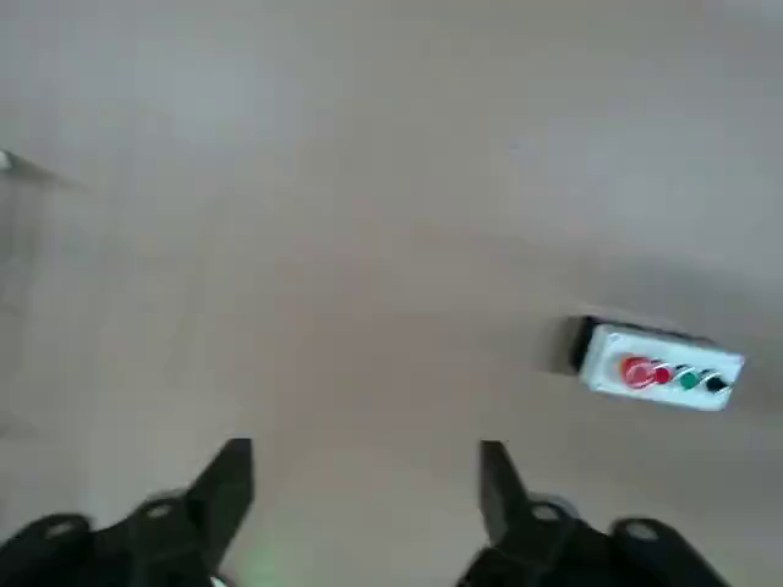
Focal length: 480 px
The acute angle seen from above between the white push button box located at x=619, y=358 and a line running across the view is 12°.
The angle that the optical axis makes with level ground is 75°.
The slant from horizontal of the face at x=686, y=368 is 8°.
